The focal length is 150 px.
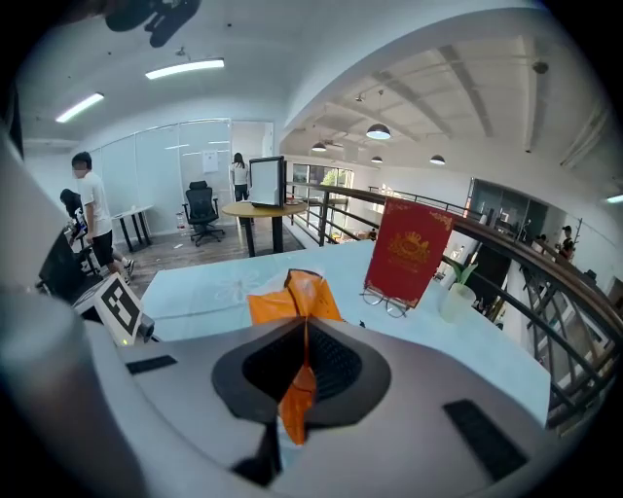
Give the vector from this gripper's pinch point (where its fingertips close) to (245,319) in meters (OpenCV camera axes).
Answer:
(-0.148, 0.122, 0.208)

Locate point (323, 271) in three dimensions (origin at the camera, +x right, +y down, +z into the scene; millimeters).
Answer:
(46, 90, 508)

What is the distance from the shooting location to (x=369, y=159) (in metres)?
5.32

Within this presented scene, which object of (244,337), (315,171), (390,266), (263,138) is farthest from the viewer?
(315,171)

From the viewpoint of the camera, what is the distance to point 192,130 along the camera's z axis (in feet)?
6.67

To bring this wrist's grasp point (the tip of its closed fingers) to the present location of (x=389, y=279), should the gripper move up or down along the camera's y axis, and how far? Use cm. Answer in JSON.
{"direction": "down", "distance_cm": 4.0}

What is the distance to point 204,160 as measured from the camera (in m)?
2.42

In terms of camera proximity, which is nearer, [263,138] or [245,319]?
[245,319]

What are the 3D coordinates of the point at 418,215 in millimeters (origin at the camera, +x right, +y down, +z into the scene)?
(247, -71, 292)

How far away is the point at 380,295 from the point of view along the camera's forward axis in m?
0.40

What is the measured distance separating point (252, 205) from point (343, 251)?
1.25m

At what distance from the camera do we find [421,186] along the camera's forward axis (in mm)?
4435

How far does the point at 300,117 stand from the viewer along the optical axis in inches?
80.84

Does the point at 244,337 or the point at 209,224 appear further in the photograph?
the point at 209,224

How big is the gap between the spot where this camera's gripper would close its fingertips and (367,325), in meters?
0.29

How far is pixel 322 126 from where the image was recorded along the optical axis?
405.0 centimetres

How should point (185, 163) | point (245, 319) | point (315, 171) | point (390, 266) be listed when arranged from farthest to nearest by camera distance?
point (315, 171) > point (185, 163) > point (390, 266) > point (245, 319)

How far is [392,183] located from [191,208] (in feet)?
21.75

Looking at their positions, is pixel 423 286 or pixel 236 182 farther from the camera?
pixel 236 182

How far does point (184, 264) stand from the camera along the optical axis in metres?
1.75

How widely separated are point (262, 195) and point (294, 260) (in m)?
0.98

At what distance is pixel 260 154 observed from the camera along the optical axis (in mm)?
2988

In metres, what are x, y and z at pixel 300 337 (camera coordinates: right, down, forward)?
(-0.007, 0.066, 0.096)

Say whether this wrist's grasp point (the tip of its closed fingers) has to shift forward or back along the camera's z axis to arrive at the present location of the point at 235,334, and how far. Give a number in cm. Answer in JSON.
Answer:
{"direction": "back", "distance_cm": 3.6}

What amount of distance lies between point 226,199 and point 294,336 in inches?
138.70

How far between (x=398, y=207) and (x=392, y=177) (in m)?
6.44

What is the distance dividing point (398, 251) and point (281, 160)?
114.4 cm
